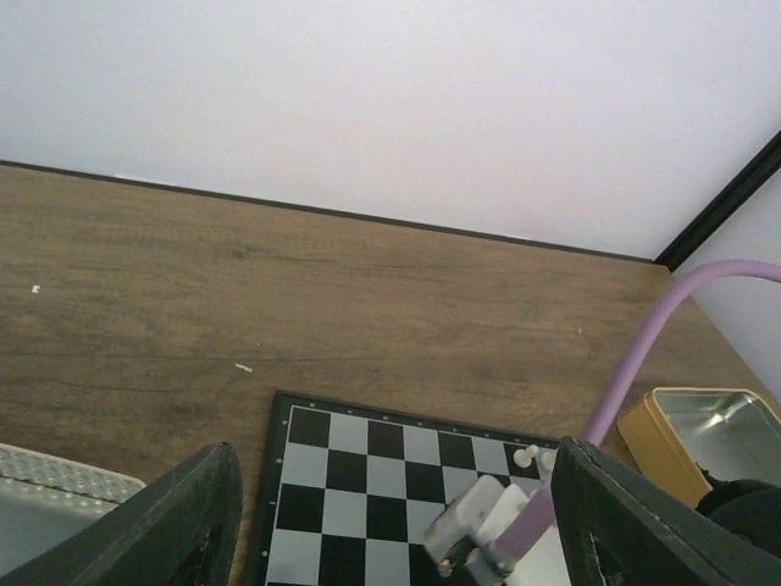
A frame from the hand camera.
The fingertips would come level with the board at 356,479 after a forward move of 19.7 centimeters.
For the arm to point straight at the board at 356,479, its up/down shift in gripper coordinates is 20.4 centimeters down.
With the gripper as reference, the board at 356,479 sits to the left.
